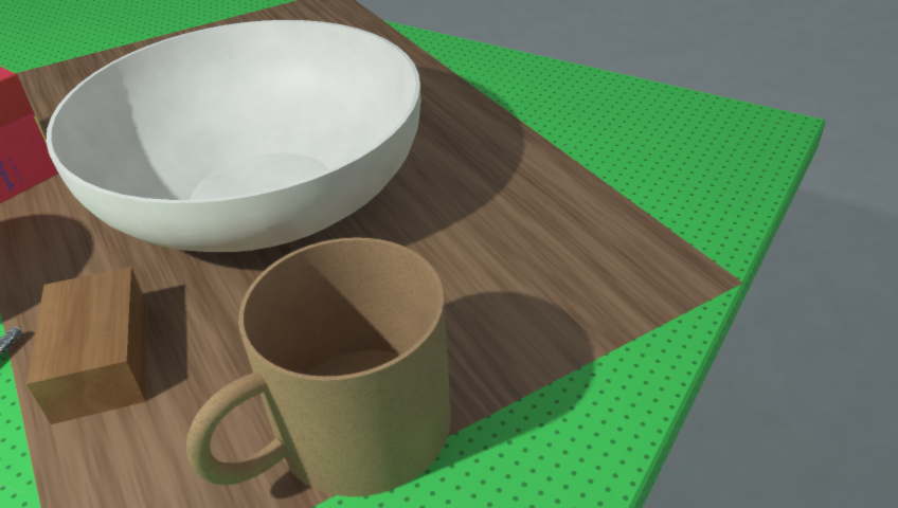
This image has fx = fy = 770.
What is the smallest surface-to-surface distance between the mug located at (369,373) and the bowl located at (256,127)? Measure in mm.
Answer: Around 58 millimeters
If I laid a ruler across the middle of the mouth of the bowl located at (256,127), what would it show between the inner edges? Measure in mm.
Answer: Around 238 millimeters
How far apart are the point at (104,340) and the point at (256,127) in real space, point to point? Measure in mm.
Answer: Around 252 millimeters
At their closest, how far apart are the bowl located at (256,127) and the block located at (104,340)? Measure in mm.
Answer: Around 18 millimeters
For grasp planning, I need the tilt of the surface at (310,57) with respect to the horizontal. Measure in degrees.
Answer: Around 70 deg
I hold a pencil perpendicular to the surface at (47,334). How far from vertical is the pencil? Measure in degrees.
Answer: Around 0 deg
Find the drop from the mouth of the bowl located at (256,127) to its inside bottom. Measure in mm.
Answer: Around 80 millimeters
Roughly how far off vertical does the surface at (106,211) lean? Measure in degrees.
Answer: Around 8 deg
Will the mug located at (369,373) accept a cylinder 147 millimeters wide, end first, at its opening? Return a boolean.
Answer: False
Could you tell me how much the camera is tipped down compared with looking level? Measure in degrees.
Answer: Around 40 deg
